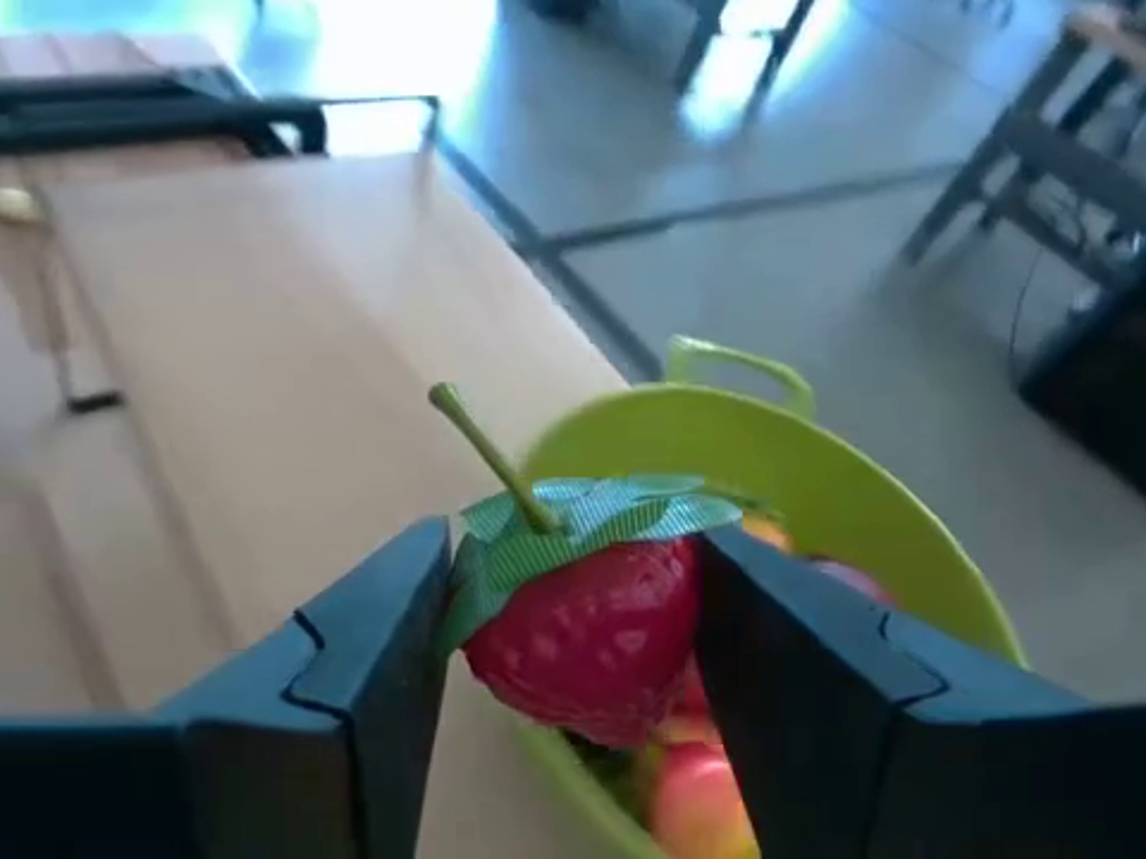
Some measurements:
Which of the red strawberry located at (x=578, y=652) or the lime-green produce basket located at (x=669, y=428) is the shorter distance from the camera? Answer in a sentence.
Looking at the red strawberry located at (x=578, y=652) and the lime-green produce basket located at (x=669, y=428), what sits nearer the lens is the red strawberry.

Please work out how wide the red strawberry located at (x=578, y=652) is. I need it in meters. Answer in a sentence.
Side to side, the width of the red strawberry located at (x=578, y=652) is about 0.02m.

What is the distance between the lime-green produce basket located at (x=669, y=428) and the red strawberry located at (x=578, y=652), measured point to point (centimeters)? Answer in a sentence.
The direct distance between the lime-green produce basket located at (x=669, y=428) and the red strawberry located at (x=578, y=652) works out to 17cm.

